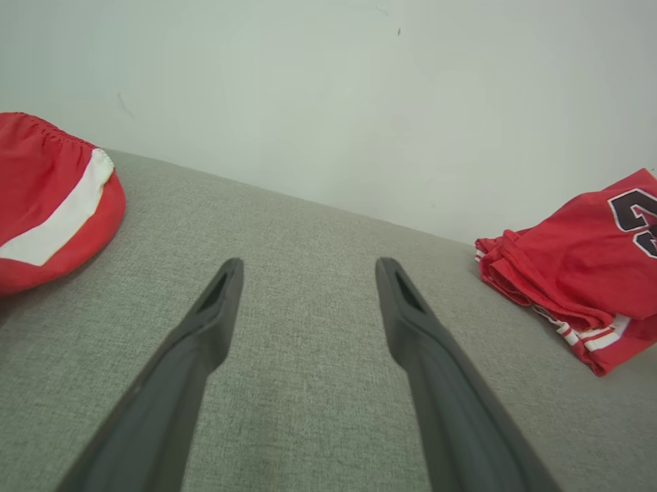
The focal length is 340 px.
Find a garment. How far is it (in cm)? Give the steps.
Position in the image: (585, 267)
Opposite edges: (561, 207), (649, 346)
Span in the image = sqrt((649 - 561)**2 + (346 - 207)**2) = 165 px
Actual span ~ 15.1 cm
Depth = focal length * actual span / span in the image = 340 * 15.1 / 165 = 31.1 cm
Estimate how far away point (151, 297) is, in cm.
21.1
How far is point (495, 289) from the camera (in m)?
0.349
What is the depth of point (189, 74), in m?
0.516
